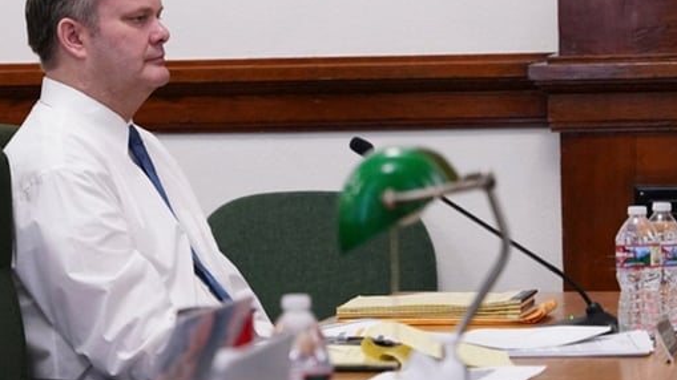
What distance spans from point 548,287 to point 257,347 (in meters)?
5.35

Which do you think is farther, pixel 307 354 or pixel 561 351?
pixel 561 351

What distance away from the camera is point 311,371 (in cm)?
304

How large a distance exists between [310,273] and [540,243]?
0.58 meters

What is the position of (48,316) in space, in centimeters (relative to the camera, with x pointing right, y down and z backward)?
(-48, 21, -561)

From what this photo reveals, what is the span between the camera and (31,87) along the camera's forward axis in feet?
27.3

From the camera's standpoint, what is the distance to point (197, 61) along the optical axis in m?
8.21

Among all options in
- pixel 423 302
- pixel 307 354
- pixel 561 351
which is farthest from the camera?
pixel 423 302

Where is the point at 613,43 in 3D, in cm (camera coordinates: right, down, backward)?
(63, -34, -773)

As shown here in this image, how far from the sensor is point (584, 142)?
7.79 m

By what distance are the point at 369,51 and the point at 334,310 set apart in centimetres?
69

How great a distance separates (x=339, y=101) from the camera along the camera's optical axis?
26.5 feet

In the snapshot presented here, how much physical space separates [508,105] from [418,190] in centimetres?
508

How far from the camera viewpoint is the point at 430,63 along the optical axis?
795cm

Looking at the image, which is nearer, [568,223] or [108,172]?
[108,172]

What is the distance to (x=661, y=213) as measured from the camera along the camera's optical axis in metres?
5.90

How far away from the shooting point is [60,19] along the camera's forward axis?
20.5 ft

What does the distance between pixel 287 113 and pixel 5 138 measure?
208 centimetres

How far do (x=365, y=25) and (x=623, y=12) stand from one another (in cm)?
68

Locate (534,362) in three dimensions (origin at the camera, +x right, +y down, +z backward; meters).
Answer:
(0.28, 0.25, -4.81)

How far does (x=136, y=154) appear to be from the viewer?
6287mm

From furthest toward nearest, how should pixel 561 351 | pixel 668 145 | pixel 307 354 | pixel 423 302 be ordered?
pixel 668 145 → pixel 423 302 → pixel 561 351 → pixel 307 354

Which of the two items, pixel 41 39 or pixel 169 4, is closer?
pixel 41 39
